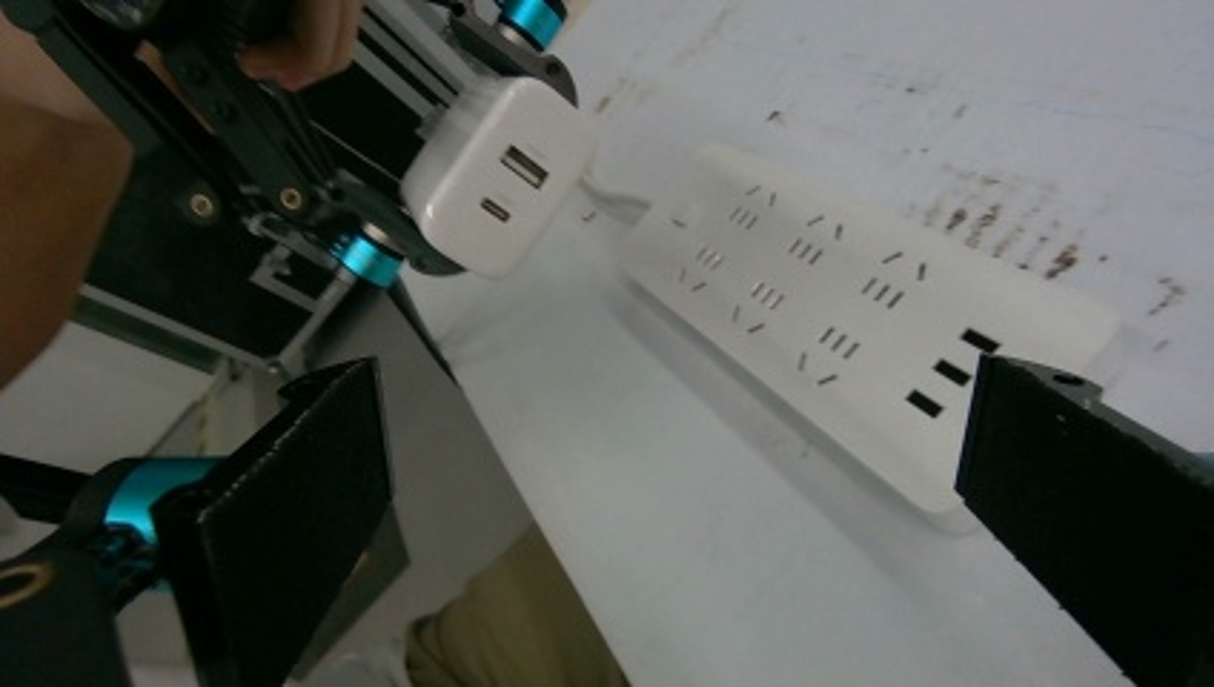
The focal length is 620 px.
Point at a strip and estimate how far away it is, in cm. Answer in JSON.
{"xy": [860, 313], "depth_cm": 24.2}
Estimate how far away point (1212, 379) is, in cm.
19.2
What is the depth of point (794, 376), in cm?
24.8
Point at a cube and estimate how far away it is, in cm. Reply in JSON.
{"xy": [493, 178], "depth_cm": 15.0}
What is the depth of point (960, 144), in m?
0.28
